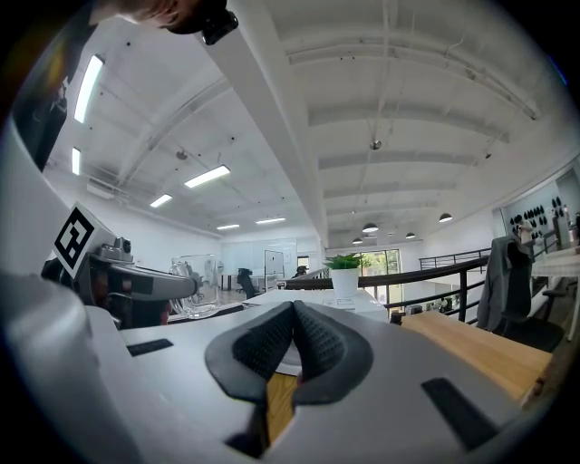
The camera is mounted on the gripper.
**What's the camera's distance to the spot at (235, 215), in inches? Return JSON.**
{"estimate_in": 262.2}

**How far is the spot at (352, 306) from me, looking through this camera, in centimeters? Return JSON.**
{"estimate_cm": 35.7}

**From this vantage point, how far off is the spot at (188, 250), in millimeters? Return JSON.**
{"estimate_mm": 5552}

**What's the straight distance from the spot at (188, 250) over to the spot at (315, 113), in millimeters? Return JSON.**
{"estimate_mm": 7076}

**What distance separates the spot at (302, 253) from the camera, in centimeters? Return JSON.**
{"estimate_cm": 649.9}

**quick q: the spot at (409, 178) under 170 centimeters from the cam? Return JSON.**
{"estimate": false}

